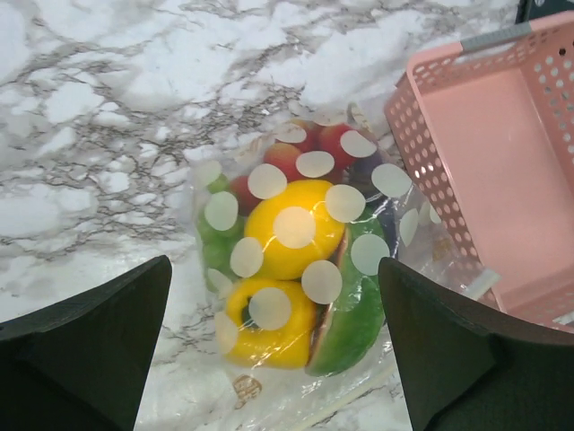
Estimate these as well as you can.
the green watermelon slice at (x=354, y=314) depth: 24.8 cm
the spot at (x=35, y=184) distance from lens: 35.0 cm
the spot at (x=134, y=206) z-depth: 35.9 cm
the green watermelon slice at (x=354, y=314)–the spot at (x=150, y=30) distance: 36.7 cm
